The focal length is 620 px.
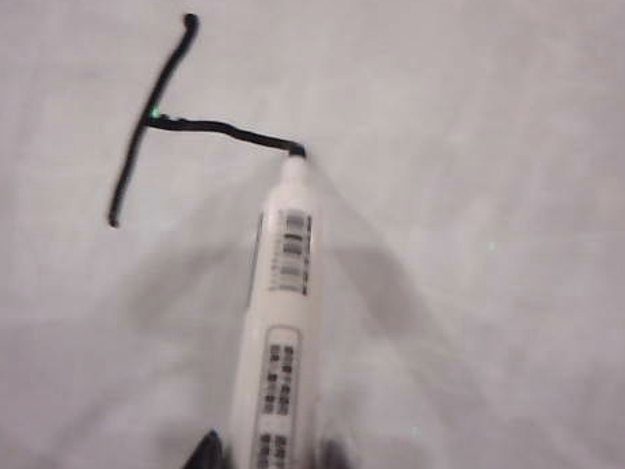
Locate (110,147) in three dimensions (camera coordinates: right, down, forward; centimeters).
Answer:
(-5.6, -2.4, 17.1)

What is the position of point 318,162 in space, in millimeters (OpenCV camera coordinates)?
(2, -19, 165)

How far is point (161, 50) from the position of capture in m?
0.159

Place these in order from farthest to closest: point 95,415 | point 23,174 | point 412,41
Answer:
point 95,415 → point 23,174 → point 412,41

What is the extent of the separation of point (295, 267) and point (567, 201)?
0.264 ft

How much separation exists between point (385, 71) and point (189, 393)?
11.6cm

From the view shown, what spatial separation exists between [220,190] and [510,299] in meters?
0.086

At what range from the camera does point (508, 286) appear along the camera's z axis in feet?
0.563

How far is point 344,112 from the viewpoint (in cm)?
15.9

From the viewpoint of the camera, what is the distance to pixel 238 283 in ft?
0.595

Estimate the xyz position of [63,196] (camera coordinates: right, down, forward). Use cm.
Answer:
(-7.1, -1.1, 17.8)

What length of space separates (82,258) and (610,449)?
16.7 centimetres

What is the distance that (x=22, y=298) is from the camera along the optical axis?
19.2cm

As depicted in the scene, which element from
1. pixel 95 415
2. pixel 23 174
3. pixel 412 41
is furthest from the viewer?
pixel 95 415

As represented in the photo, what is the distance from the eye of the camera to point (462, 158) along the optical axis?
0.160 metres

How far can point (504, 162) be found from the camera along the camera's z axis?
159mm

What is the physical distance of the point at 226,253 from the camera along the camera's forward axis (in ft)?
0.585

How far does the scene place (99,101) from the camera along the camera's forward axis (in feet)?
0.545

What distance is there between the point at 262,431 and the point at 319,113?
0.294ft

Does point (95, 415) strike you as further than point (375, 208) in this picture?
Yes

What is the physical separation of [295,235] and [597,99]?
0.083m

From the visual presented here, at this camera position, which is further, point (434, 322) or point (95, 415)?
point (95, 415)
